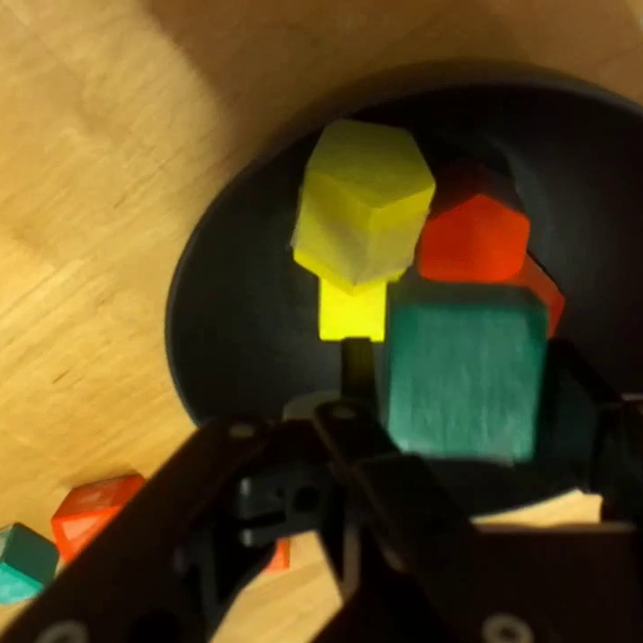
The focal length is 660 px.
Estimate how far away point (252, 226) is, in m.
0.215
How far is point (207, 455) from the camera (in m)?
0.109
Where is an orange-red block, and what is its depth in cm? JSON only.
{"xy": [93, 503], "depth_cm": 31.9}
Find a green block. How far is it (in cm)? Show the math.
Position in the image: (466, 340)
Opposite edges: (460, 457), (470, 287)
Size in the image = sqrt((470 - 460)^2 + (457 - 287)^2) = 170 px
Real size: about 4.3 cm
Depth = focal length * real size / size in the image = 660 * 4.3 / 170 = 16.7 cm
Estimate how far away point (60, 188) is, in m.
0.231
